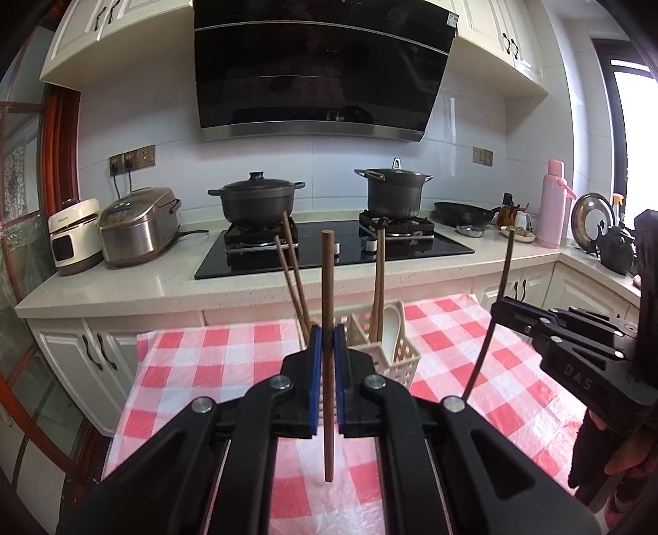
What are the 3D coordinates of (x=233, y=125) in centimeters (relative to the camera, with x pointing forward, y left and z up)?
(76.1, 33.8, 52.3)

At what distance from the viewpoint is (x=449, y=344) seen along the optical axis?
0.461 meters

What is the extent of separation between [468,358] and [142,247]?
0.881 meters

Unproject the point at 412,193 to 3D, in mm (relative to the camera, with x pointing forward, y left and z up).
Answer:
(755, -269, 247)

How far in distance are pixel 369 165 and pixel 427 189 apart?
33.6cm

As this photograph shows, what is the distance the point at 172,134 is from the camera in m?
0.790

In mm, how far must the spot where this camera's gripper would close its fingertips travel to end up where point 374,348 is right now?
152

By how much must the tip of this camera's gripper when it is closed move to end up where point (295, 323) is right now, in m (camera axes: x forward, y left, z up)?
(0.419, 0.071, -0.081)

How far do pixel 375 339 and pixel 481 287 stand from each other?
56.2 cm

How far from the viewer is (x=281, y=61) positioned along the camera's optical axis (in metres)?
0.607

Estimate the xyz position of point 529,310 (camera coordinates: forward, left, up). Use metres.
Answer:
(0.134, -0.141, -0.028)

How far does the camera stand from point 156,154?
2.628 feet

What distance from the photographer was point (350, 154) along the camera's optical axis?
1009 millimetres

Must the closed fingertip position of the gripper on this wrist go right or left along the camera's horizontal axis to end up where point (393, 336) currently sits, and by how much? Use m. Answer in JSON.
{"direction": "right", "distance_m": 0.092}

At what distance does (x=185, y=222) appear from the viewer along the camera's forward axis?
95.0 cm

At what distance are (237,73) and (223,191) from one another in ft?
1.397

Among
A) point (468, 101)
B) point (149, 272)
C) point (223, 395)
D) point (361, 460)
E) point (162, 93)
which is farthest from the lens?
point (468, 101)

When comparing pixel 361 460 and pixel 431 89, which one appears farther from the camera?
pixel 431 89

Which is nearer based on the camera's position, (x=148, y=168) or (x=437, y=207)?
(x=148, y=168)

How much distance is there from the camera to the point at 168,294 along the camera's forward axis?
467 millimetres

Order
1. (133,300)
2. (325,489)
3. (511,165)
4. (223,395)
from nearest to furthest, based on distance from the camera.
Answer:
(325,489) → (223,395) → (133,300) → (511,165)

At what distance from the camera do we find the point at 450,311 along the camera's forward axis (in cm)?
57.4

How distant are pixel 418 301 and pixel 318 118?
2.362 feet

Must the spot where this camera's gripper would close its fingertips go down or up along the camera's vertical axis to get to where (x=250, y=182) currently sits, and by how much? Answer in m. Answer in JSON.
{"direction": "up", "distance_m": 0.290}

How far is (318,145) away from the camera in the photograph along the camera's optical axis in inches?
38.02

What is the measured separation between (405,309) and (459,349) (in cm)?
18.0

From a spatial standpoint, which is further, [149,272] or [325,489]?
[149,272]
